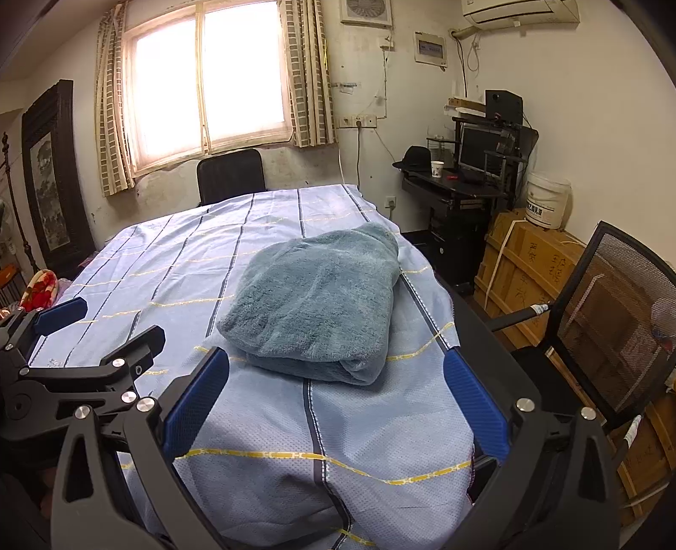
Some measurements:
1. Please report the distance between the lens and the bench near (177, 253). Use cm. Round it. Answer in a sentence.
The bench near (177, 253) sits 57 centimetres from the camera.
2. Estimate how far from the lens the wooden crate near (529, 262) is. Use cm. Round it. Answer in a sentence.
The distance from the camera to the wooden crate near (529, 262) is 98 centimetres.
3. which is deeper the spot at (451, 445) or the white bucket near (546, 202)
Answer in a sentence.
Comparing how far the spot at (451, 445) and the white bucket near (546, 202) are from the camera, the farther is the white bucket near (546, 202).
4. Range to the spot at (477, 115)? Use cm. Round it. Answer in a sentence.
The spot at (477, 115) lies at roughly 122 centimetres from the camera.
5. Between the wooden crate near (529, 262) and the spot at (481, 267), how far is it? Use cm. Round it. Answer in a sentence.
From the spot at (481, 267) to the wooden crate near (529, 262) it is 38 centimetres.
